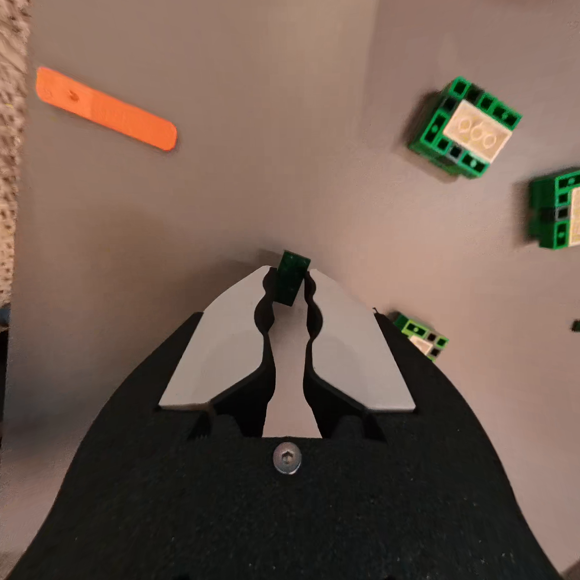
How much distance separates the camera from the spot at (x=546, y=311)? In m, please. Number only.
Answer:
0.170
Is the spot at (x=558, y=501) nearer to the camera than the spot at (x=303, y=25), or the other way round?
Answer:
spot at (x=303, y=25)
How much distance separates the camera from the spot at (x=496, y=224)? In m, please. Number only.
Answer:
0.154
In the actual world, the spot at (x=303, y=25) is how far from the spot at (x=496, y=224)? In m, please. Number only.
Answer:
0.160
